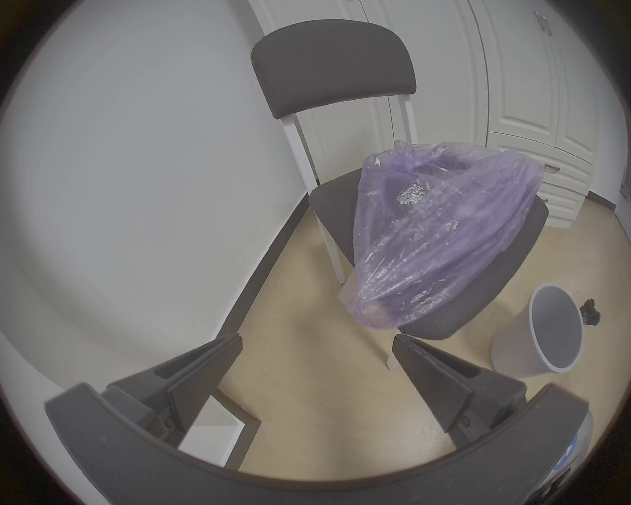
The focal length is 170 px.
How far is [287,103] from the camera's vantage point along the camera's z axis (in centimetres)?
25.8

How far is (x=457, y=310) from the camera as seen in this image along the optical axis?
0.391 feet

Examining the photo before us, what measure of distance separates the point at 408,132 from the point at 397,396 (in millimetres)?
755

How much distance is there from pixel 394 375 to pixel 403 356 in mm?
494

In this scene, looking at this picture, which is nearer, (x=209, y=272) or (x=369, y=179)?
(x=369, y=179)

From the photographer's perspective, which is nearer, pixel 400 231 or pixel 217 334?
pixel 400 231

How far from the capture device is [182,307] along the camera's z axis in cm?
47.8

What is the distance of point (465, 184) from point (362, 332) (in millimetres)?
520

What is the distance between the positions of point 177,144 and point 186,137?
4.6cm

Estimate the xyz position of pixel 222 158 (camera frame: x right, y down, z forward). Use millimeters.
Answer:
(-376, -383, 579)

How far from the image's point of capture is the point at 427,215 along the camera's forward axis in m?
0.149

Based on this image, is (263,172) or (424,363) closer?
(424,363)

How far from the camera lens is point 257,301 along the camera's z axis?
2.514 feet

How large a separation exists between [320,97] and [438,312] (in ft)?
1.326

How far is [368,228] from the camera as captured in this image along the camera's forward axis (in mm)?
172

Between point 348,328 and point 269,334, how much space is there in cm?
31.5

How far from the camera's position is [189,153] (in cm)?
45.7

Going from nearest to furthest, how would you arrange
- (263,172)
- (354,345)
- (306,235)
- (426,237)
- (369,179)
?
(426,237)
(369,179)
(354,345)
(263,172)
(306,235)

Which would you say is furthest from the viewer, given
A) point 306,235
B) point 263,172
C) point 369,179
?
point 306,235

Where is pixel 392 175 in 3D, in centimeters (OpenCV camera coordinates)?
(10.3, -10.3, 20.1)

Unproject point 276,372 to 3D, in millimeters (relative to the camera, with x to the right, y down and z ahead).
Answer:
(-136, 422, 522)

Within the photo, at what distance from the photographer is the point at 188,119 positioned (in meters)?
0.420

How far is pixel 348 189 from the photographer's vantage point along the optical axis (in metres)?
0.323
